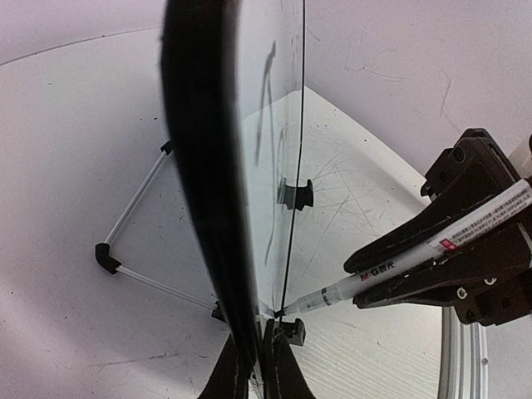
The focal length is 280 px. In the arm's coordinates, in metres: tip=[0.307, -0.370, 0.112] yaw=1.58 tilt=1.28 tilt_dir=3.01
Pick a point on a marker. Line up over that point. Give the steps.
Marker: at (501, 208)
Going straight down, the gripper lands at: (193, 376)
Error right in the image ≈ 0.069 m
Error up in the image ≈ 0.023 m
Image right, in the arm's axes = (cos(yaw), sin(yaw)) = (cos(1.58), sin(1.58)) = (-0.009, 1.000)
Image up, in the arm's axes = (-sin(yaw), cos(yaw)) = (-1.000, -0.009)
Move = error right · image right + error up · image up = 0.069 · (-0.009, 1.000) + 0.023 · (-1.000, -0.009) = (-0.024, 0.069) m
Goal = tip + move = (0.307, -0.370) + (-0.024, 0.069) = (0.283, -0.301) m
Length of the move = √((-0.024)² + 0.069²) = 0.073 m
Lined up before the move (within 0.02 m)? 0.073 ≥ 0.02, so no
